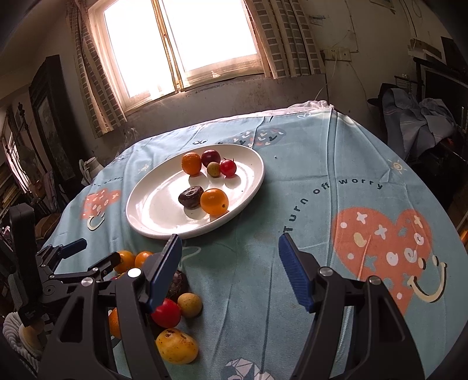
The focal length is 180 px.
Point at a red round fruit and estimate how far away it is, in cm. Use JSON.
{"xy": [210, 156], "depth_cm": 35.1}
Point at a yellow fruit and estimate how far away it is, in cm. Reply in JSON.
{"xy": [189, 302], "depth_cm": 14.7}
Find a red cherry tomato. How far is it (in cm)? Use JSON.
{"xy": [166, 314], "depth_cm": 12.6}
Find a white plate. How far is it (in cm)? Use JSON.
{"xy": [155, 212], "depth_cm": 29.6}
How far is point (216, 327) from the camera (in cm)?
13.4
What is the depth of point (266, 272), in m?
0.170
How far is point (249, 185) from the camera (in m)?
0.287
